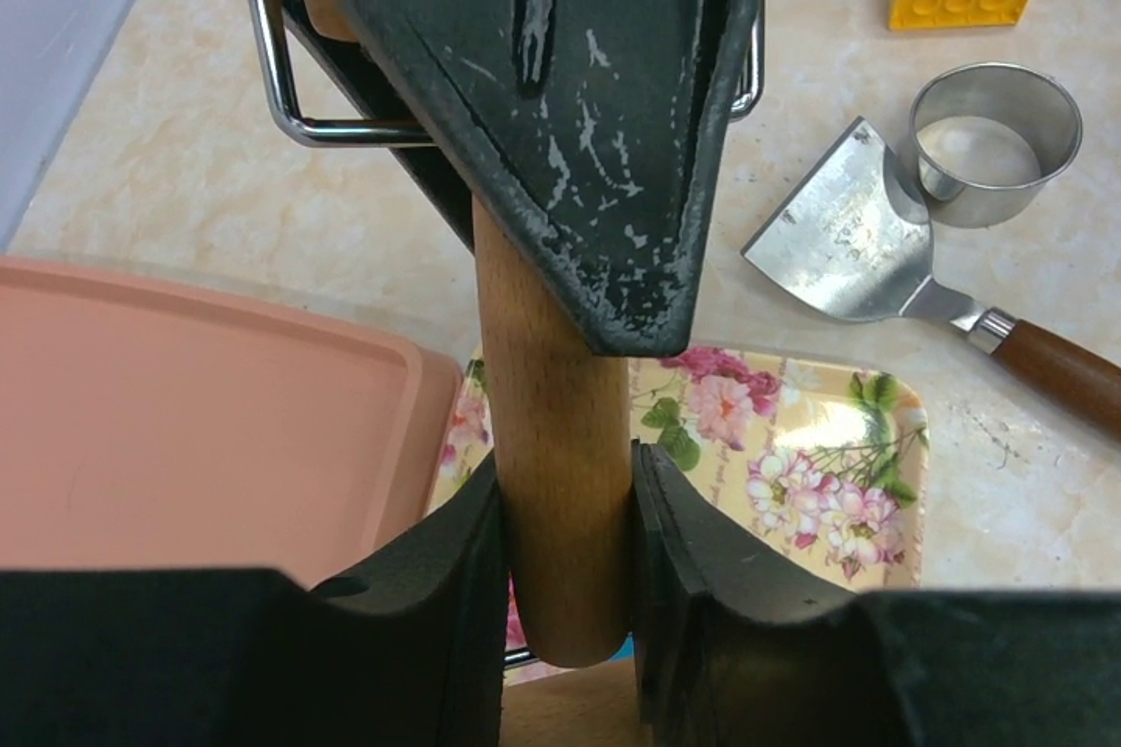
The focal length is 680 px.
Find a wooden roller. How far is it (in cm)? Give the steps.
Position in the image: (558, 389)
Opposite edges: (494, 438), (627, 422)
Size in the image = sqrt((627 - 494)^2 + (438 - 422)^2) = 134 px
Physical size: about 2.2 cm
Distance = focal length * physical size / size in the image = 680 * 2.2 / 134 = 11.2 cm
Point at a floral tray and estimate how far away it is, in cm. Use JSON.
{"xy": [791, 436], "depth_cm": 30.9}
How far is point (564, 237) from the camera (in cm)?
8.0
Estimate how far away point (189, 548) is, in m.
0.342
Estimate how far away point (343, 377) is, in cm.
35.3
